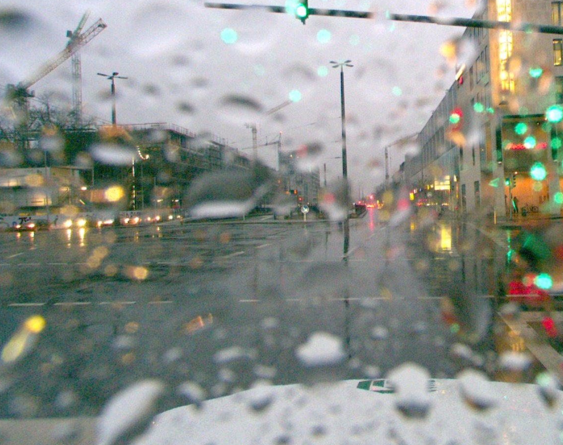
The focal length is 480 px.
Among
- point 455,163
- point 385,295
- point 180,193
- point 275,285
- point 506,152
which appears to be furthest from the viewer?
point 180,193

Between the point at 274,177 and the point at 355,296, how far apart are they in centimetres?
3222

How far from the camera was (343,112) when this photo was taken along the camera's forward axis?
44813 millimetres

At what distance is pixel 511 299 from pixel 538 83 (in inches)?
206

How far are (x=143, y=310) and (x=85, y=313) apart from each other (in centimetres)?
74

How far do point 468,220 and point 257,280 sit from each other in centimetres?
4801

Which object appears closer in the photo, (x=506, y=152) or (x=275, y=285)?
(x=275, y=285)

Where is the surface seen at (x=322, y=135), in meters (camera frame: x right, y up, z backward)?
(3.61, 7.02, -39.00)

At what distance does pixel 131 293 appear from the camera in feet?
29.4

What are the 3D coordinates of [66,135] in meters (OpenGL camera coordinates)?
(-33.91, 14.56, -88.90)

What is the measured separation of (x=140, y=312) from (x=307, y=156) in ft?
107

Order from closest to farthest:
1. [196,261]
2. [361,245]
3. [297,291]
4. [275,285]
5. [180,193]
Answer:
[297,291] → [275,285] → [196,261] → [361,245] → [180,193]

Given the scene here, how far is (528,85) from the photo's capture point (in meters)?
9.39

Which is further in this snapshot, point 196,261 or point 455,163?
point 455,163

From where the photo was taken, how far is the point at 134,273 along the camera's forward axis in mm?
11387

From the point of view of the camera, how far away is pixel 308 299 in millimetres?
7758

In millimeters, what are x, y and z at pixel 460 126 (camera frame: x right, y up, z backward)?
(22504, 11914, -56274)

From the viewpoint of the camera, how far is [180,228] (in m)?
44.5

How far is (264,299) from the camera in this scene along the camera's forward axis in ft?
26.2

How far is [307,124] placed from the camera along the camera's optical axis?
38.8 meters

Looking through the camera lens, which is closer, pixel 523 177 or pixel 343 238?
pixel 343 238

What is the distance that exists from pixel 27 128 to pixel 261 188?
5816 cm

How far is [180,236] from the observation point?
1750 inches
